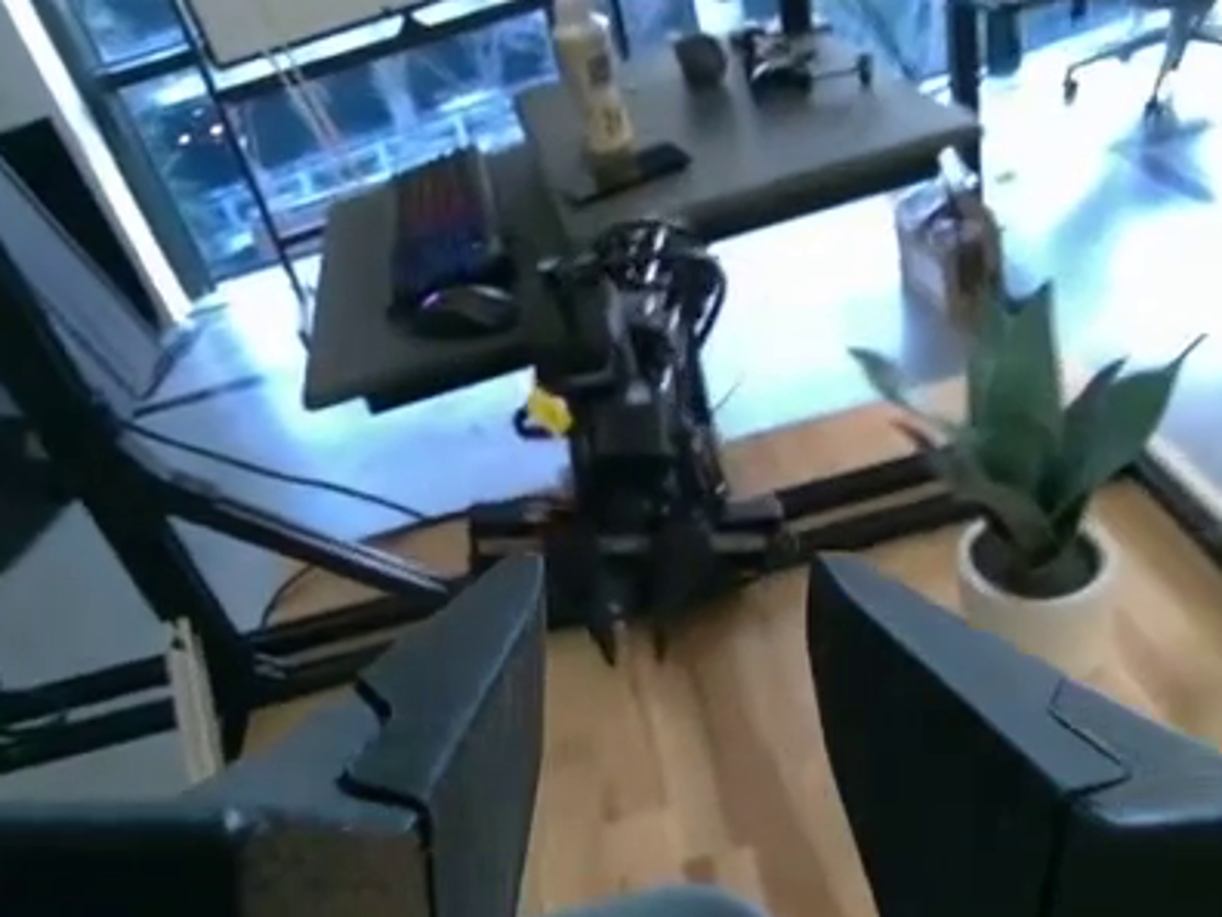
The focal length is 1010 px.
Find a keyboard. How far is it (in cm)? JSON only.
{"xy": [448, 251], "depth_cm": 123.2}
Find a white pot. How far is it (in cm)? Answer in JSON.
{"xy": [1053, 625], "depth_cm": 61.9}
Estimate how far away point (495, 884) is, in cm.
7.7
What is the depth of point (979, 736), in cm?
7.0
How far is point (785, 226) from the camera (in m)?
1.08
